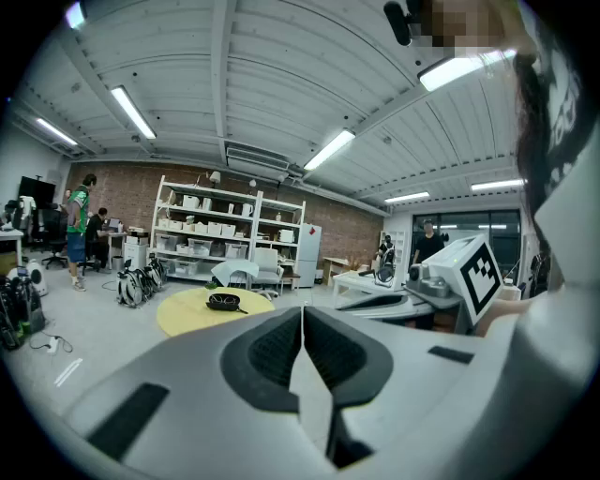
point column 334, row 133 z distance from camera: 1.92 m.
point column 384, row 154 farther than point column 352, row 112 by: 0.70 m.
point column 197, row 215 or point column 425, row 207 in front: Point column 197, row 215.
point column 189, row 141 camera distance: 2.12 m.
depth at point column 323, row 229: 4.03 m.
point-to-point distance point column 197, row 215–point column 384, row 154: 3.92 m.
